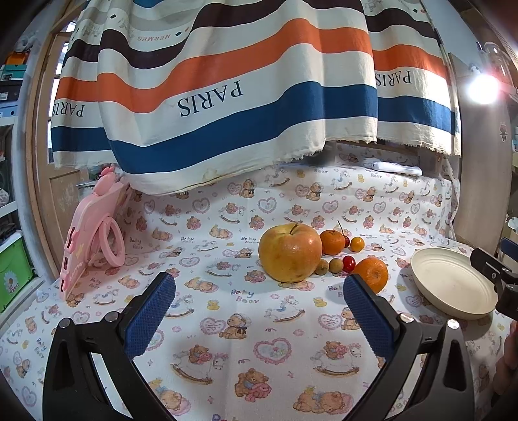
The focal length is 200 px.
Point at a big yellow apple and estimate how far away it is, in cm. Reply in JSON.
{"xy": [290, 249], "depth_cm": 24.3}
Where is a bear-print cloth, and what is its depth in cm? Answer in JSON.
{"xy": [243, 345], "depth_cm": 16.7}
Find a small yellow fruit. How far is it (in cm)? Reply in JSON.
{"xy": [335, 265], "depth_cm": 27.7}
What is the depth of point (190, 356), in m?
0.15
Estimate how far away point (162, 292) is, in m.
0.09
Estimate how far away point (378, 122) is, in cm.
39.0
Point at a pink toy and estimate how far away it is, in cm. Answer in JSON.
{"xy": [92, 221], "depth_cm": 22.2}
